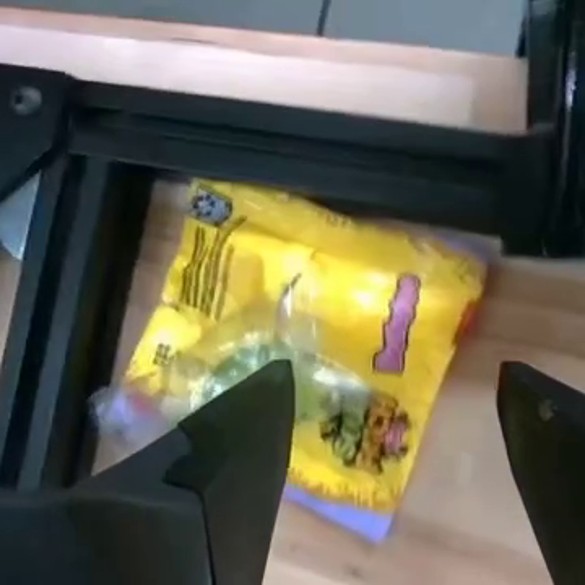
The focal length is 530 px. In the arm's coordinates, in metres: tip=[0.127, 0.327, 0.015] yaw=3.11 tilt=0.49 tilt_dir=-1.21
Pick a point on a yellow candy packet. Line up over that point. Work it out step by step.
Yellow candy packet: at (317, 340)
Going straight down, the gripper lands at: (410, 384)
Error right in the image ≈ -0.022 m
Error up in the image ≈ 0.010 m
Image right, in the arm's axes = (cos(yaw), sin(yaw)) = (cos(3.11), sin(3.11)) = (-1.000, 0.032)
Image up, in the arm's axes = (-sin(yaw), cos(yaw)) = (-0.032, -1.000)
Move = error right * image right + error up * image up = -0.022 * (-1.000, 0.032) + 0.010 * (-0.032, -1.000) = (0.022, -0.011) m
New position = tip + move = (0.127, 0.327) + (0.022, -0.011) = (0.149, 0.316) m
Distance to move = sqrt(0.022^2 + (-0.011)^2) = 0.025 m
Lined up already (within 0.02 m)? 0.025 >= 0.02, so no
